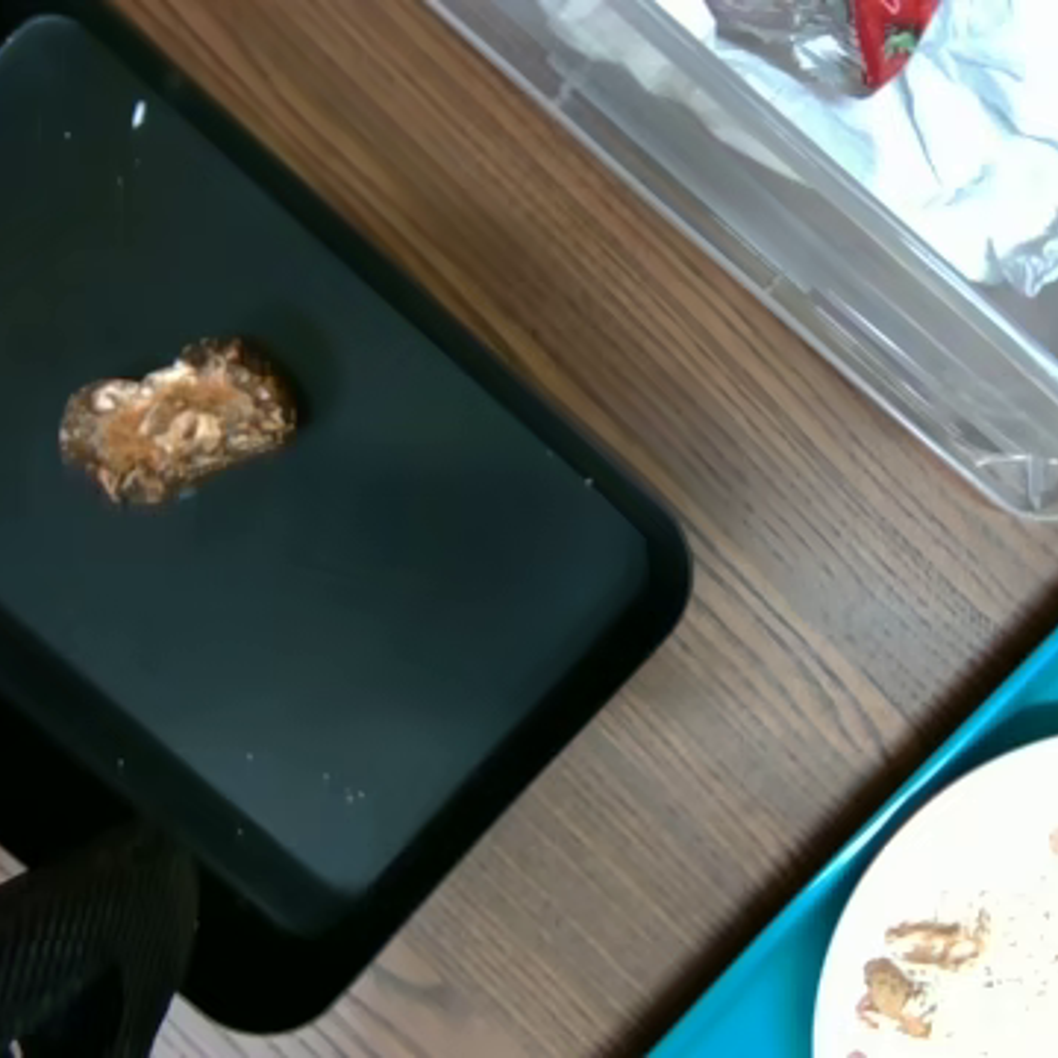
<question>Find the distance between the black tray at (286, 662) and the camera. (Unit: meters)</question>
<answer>0.296 meters.</answer>
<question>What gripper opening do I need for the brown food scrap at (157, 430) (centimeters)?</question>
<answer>I'd put it at 3.3 centimeters.</answer>
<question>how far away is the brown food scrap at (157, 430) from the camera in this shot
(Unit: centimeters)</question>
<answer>27.2 centimeters, roughly.</answer>
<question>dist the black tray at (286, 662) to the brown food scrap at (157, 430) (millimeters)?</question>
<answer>It's about 79 millimeters.</answer>
